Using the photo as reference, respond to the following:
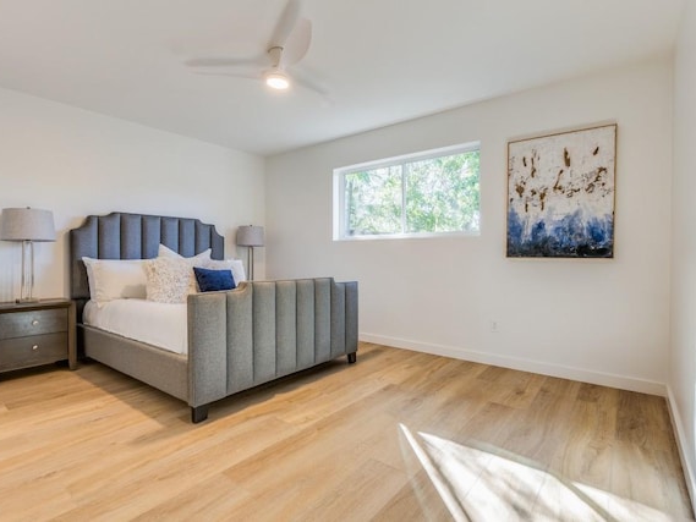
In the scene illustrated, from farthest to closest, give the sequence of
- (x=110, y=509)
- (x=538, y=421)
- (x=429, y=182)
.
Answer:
1. (x=429, y=182)
2. (x=538, y=421)
3. (x=110, y=509)

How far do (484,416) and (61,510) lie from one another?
2.19m

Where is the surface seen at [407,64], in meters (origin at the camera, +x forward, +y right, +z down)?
(2.72, 0.43, -1.44)

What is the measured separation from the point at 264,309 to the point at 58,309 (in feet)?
6.36

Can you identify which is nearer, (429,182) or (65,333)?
(65,333)

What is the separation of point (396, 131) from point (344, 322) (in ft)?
7.00

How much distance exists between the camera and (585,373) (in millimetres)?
2959

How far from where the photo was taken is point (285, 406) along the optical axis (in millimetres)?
2442

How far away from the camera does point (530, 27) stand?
2317mm

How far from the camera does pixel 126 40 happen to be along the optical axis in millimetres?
2377

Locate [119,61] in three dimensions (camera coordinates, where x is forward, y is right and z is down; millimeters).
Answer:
(2630, -1661, -1446)

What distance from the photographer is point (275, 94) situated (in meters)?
3.21

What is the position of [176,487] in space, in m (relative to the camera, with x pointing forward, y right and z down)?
(1.57, -0.74, 0.98)

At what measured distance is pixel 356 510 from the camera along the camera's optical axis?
147 cm

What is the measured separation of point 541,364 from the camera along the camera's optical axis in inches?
124

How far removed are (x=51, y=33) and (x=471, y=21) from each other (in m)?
2.62

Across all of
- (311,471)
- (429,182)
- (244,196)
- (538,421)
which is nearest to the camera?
(311,471)

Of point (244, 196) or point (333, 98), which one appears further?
point (244, 196)

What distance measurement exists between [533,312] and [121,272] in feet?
12.2

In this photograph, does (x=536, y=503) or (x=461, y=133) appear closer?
(x=536, y=503)

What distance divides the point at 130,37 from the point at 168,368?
7.04ft

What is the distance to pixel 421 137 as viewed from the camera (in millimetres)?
3836

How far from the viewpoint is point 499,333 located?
133 inches
